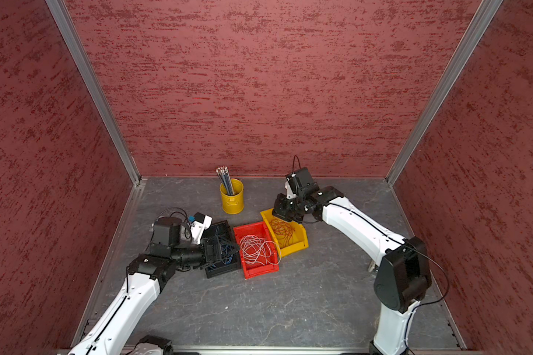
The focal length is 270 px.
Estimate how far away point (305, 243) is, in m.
0.968
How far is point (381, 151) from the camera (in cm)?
115.8
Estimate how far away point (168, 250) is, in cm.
61.4
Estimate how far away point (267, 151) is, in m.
1.149
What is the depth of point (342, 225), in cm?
59.9
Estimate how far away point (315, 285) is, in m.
0.920
